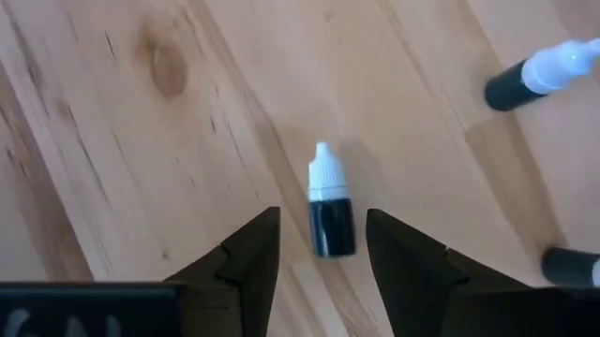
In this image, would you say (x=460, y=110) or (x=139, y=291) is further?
(x=460, y=110)

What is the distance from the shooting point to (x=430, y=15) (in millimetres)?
155

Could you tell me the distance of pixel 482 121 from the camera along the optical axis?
0.150 meters

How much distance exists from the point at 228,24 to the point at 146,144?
2.72 inches

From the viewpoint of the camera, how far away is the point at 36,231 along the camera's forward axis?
129 mm

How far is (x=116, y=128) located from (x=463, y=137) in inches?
6.45

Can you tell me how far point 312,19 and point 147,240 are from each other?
12.9cm

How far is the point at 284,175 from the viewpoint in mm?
140

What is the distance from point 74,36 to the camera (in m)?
0.140

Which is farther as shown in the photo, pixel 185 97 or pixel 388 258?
pixel 185 97

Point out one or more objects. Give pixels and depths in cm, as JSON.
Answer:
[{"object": "dark bottle", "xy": [329, 210], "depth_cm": 12.7}]

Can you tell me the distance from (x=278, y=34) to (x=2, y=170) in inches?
5.42

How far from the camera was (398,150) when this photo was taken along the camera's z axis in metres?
0.145

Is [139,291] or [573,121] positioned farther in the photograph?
[573,121]

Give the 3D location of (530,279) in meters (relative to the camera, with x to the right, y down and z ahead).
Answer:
(0.109, 0.052, 0.143)

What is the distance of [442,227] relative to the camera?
5.61 inches

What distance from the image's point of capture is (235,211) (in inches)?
5.37

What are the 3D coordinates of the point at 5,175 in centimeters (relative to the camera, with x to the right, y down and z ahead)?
(-12.9, 0.2, 13.1)
